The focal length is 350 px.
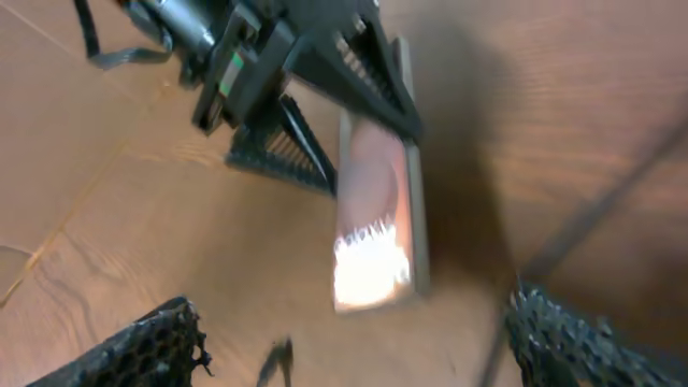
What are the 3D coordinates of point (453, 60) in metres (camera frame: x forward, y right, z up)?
(0.310, 0.100, 0.117)

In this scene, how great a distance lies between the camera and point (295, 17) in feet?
0.456

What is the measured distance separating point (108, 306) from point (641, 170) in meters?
0.534

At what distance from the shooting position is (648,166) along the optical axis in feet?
0.594

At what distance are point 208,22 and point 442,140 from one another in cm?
18.1

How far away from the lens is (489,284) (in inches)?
7.69

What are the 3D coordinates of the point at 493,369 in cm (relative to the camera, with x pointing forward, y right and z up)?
(17.3, 7.7, -8.9)

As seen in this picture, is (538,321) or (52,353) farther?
(52,353)

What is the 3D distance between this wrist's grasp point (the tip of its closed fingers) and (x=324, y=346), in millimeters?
155

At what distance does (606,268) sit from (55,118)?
88.0 centimetres

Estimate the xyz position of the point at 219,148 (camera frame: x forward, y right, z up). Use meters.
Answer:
(0.485, -0.168, 0.059)

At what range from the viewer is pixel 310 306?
0.257 meters

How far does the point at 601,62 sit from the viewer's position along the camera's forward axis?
0.227 m

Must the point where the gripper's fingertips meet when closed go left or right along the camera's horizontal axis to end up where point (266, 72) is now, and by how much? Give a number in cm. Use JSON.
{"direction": "left", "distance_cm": 3.3}

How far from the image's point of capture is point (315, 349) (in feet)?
0.772

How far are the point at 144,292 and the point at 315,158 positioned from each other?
293 mm

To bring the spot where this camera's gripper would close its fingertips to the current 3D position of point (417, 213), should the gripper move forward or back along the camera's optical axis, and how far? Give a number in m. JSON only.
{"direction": "forward", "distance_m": 0.071}

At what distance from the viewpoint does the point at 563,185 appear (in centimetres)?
20.0

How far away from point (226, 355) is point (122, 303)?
0.217 m

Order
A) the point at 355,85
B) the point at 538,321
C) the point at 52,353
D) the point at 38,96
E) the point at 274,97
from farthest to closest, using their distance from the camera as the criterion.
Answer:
the point at 38,96
the point at 52,353
the point at 274,97
the point at 355,85
the point at 538,321

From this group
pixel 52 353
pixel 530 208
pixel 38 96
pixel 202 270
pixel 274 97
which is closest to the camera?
pixel 530 208

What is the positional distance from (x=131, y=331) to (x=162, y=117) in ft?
2.420

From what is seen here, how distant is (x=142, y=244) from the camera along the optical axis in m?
0.464

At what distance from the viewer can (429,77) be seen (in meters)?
0.315

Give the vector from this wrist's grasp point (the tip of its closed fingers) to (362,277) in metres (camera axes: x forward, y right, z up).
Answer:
(0.075, 0.011, -0.007)

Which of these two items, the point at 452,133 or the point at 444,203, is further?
the point at 452,133

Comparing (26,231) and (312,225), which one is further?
(26,231)
